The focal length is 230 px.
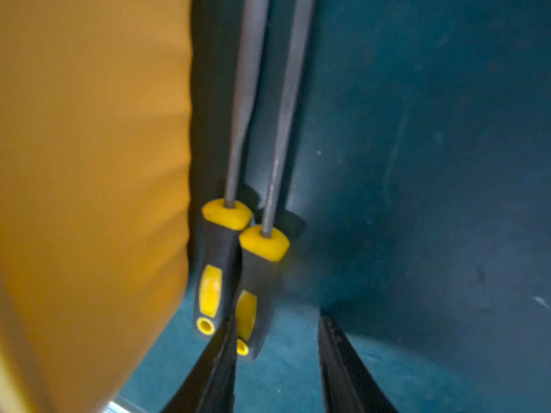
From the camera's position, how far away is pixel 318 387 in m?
0.115

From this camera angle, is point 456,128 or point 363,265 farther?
point 363,265

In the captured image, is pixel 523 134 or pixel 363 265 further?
pixel 363 265

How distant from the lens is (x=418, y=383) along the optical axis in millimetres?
100

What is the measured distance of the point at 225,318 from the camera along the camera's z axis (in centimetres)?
9.7

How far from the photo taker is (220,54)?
0.246 ft

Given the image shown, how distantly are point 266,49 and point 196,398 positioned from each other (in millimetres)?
98

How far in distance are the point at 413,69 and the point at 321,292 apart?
0.253 feet

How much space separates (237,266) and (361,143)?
0.064 meters

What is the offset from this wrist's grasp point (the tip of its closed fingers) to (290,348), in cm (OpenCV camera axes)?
(1.0, 1.3, 1.6)

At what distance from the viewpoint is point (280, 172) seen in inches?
3.20

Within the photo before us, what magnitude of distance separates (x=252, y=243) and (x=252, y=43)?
61 millimetres

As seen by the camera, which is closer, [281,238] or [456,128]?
[456,128]

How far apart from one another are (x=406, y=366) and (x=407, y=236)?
0.182ft

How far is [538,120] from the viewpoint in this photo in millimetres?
63

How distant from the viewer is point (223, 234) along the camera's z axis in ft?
0.287

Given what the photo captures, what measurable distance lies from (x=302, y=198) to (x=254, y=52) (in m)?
0.046

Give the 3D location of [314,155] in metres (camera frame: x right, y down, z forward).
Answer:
(0.013, -0.016, 0.079)

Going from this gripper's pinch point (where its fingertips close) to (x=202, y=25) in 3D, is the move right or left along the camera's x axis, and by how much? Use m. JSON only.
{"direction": "left", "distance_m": 0.020}

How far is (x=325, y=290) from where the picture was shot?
0.095 meters

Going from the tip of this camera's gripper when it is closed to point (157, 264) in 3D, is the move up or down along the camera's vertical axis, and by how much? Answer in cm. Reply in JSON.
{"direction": "up", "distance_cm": 3.0}

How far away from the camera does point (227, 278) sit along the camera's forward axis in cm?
9.3

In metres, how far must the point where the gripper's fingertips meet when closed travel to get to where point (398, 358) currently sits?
0.054

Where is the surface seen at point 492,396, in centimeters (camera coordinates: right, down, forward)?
(8.3, 6.9, 9.3)

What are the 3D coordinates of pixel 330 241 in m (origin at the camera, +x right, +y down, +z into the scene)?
(0.021, 0.012, 0.088)
